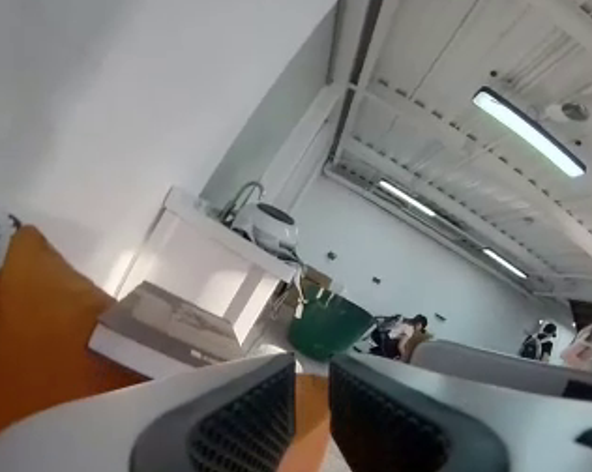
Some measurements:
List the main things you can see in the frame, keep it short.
gripper jaws, cardboard box, green bin, white stand, people, ceiling lights
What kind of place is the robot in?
It's in a large indoor room with white walls and an exposed white ceiling, like a workshop or warehouse.
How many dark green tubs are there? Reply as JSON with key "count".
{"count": 1}
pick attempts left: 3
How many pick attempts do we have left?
There are 3 pick attempts left.
Estimate the distance between the camera and the point @ [175, 321]. Answer in cm. A rough figure will do. Just the number.
33
